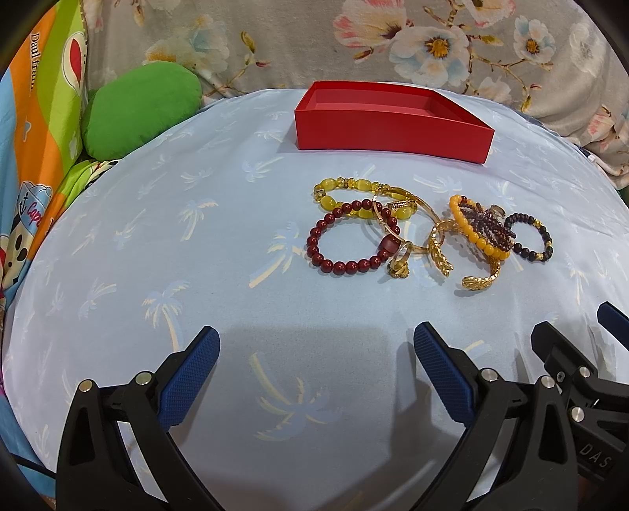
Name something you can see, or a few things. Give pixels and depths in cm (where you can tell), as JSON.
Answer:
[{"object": "blue palm-print bed sheet", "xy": [157, 244], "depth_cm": 17.7}, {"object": "red box", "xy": [393, 134], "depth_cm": 23.2}, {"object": "yellow bead bracelet", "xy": [354, 197]}, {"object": "gold ring", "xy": [399, 263]}]

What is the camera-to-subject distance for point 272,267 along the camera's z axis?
0.156m

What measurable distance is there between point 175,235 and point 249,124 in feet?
0.824

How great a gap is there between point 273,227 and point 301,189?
0.168ft

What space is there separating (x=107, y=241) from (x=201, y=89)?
596 mm

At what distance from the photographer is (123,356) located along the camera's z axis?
11.2 cm

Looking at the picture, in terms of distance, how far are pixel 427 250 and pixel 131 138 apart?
58.3 cm

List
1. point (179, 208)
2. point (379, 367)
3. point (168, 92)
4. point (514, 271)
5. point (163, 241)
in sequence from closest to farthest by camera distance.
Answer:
point (379, 367) → point (514, 271) → point (163, 241) → point (179, 208) → point (168, 92)

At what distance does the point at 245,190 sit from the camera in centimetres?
21.5

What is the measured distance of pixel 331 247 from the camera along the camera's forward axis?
0.163m

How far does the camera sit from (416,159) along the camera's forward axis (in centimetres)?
23.6

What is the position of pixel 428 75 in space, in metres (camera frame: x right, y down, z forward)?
(0.302, -0.477, 0.457)

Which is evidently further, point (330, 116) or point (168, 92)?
point (168, 92)

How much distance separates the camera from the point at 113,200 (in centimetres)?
24.5

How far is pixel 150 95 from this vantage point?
1.234 feet

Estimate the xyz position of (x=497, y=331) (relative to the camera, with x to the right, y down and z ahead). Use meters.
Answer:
(0.110, 0.046, 0.110)

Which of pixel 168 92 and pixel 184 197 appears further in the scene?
pixel 168 92

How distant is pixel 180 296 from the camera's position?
143 mm
